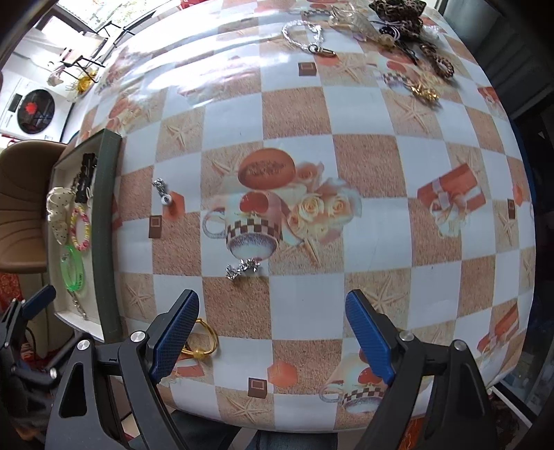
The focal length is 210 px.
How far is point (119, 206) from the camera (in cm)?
22.3
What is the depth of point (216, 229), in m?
0.195
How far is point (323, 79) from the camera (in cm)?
18.1
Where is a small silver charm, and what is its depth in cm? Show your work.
Pixel: (249, 264)
Opposite edges: (226, 273), (259, 262)
Size in the image = √((259 - 226)² + (273 - 262)²) = 35 px
Actual size ≈ 3.2 cm
Distance = focal length × actual size / size in the image = 210 × 3.2 / 35 = 19.2 cm
